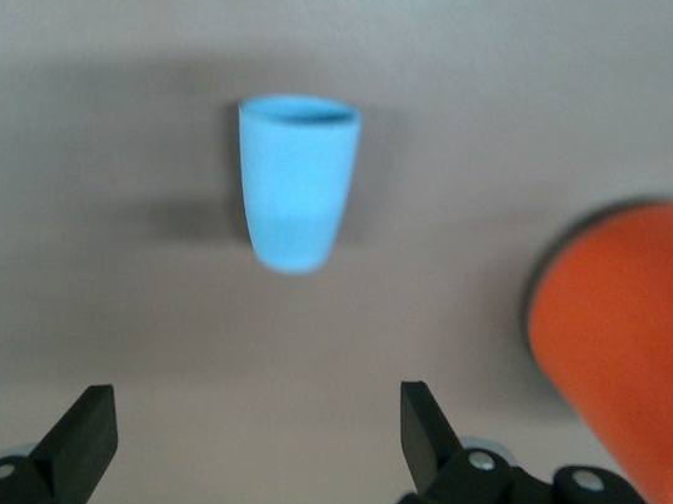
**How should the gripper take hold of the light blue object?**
Close the fingers gently around its sides so it isn't squashed or knocked away.

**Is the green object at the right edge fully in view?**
No, and it's orange, not green.

**After going 24 centimeters forward, am I still short of the cup @ (298, 180)? Write 1 for yes and 0 for no.**
0

**Find the gripper displacement, left-right and up-down in the camera view, that aligns it with the cup @ (298, 180). I need it in cm. Answer in a sentence.**
Aiming the tool tip at the cup @ (298, 180) without moving forward requires 1.7 centimeters right and 6.5 centimeters up.

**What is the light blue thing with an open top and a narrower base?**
A cup

